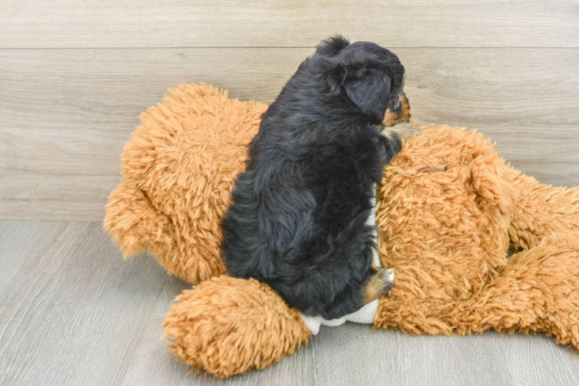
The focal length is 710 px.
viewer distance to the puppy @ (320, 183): 62 cm.
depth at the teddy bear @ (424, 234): 65 cm.
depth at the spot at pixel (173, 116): 72 cm.
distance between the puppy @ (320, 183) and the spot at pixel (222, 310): 14 cm.
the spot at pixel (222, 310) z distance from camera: 61 cm.
